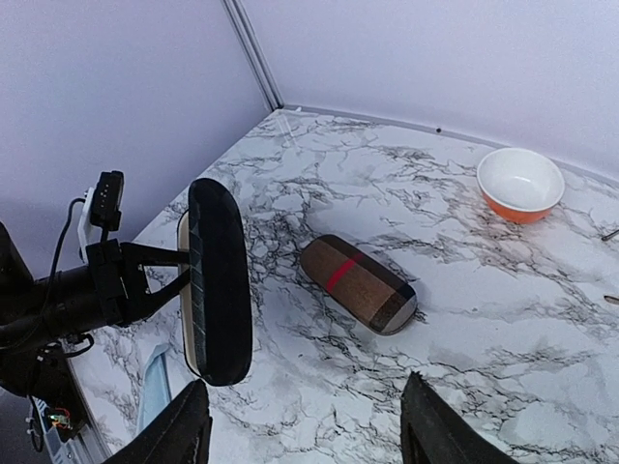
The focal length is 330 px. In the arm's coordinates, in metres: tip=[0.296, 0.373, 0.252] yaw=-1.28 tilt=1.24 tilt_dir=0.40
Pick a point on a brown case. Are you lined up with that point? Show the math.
Brown case: at (377, 297)
Going straight down, the gripper lands at: (382, 454)
Offset right in the image: about 0.018 m
Offset up in the image: about 0.154 m
Image right, in the arm's axes = (cos(yaw), sin(yaw)) = (cos(-1.28), sin(-1.28)) = (0.287, -0.958)
Image up, in the arm's axes = (-sin(yaw), cos(yaw)) = (0.958, 0.287)
Move = offset right * image right + offset up * image up = 0.018 * (0.287, -0.958) + 0.154 * (0.958, 0.287) = (0.153, 0.027) m
Target = tip + move = (0.296, 0.373) + (0.153, 0.027) = (0.449, 0.400) m
Length of the move = sqrt(0.153^2 + 0.027^2) = 0.155 m
Lined up (within 0.02 m)? 0.155 >= 0.02, so no
